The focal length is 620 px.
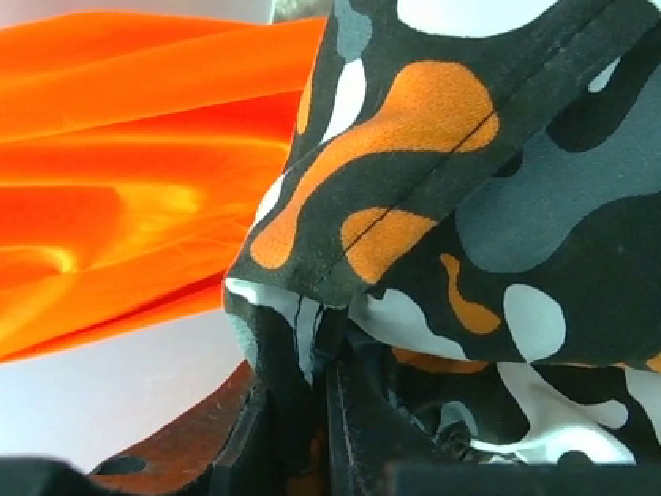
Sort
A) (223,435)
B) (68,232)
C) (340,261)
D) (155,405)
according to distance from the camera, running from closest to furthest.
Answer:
(223,435) → (340,261) → (68,232) → (155,405)

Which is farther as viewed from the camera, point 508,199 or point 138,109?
point 138,109

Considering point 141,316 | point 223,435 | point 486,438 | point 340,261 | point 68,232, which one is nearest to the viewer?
point 223,435

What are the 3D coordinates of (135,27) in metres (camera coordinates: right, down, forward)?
(-0.096, -0.109, 0.309)

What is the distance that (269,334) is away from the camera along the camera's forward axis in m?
0.110

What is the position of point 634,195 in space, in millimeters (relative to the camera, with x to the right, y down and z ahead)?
(75, -13, 152)

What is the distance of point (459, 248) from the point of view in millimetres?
162

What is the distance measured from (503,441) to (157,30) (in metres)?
0.256

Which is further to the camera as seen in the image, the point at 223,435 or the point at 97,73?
the point at 97,73

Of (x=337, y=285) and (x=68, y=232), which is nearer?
(x=337, y=285)

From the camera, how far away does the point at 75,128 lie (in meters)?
0.283

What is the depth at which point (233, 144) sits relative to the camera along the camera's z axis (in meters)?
0.417

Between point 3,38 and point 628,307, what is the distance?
27.5 centimetres

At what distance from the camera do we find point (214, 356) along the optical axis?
35.50 inches

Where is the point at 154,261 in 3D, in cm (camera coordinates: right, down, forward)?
(-16.3, 1.3, 57.5)

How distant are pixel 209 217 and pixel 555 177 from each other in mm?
379

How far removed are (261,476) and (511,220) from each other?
0.310 feet

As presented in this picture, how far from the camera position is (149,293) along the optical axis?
626 millimetres

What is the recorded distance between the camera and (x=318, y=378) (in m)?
0.119

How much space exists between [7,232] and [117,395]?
53.2 centimetres

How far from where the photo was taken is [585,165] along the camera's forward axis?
6.07 inches

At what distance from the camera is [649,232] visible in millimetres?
152

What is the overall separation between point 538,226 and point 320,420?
0.078 metres
